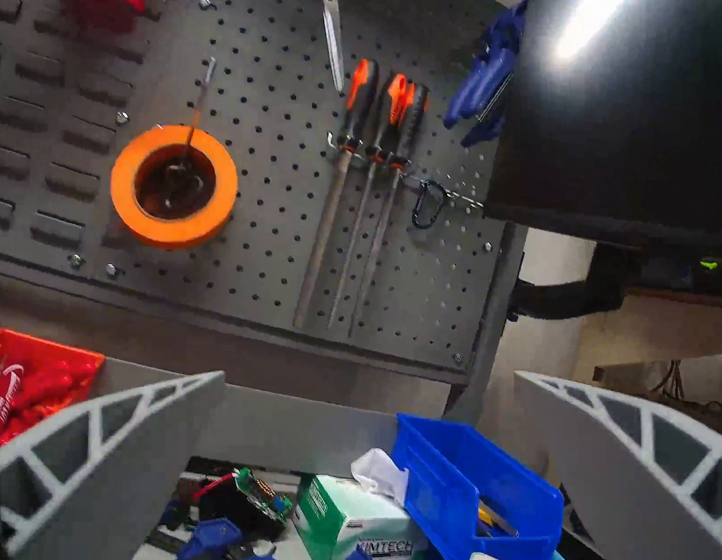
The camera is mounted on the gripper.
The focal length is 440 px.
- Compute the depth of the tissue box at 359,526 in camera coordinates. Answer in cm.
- 41.5 cm
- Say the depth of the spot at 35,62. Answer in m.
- 0.384 m
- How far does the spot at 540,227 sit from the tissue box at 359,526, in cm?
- 33.0 cm
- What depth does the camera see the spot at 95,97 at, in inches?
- 16.1 in
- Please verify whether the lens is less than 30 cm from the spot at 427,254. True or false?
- False
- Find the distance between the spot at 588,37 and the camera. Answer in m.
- 0.323 m
